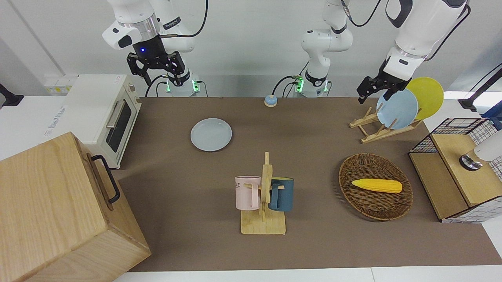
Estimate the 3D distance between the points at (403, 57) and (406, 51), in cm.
1.5
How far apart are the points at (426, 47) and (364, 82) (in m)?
0.168
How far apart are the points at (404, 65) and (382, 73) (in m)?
0.089
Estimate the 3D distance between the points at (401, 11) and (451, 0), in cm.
10.0
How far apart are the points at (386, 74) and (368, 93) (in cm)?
7.9
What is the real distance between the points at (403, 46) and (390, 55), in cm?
3.6
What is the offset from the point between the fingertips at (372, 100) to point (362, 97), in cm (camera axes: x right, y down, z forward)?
-5.2, -0.1, -3.8
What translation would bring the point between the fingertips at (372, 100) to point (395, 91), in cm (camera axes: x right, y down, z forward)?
5.2, -2.2, -3.9
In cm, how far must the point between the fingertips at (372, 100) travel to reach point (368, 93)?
7.3
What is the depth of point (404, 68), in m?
0.592
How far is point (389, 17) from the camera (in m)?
0.616
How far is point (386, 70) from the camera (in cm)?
60.8
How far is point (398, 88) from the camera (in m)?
0.755
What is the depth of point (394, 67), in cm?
59.6
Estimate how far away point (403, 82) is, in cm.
73.1
